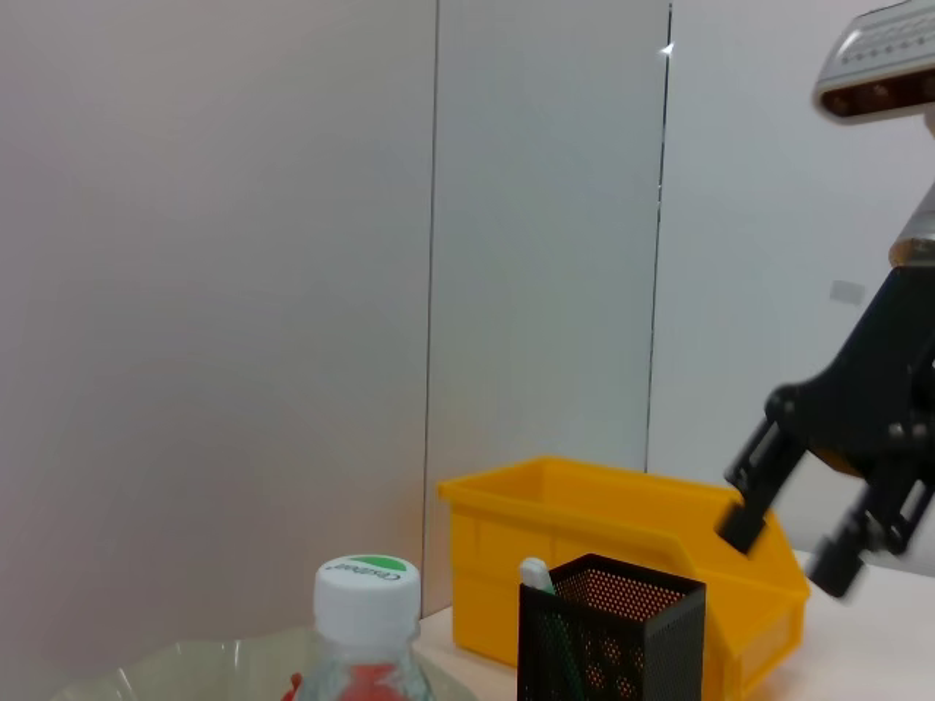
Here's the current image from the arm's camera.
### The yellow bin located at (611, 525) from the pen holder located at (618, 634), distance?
0.118 m

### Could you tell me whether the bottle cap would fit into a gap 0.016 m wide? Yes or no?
No

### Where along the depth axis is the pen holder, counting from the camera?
0.422 m

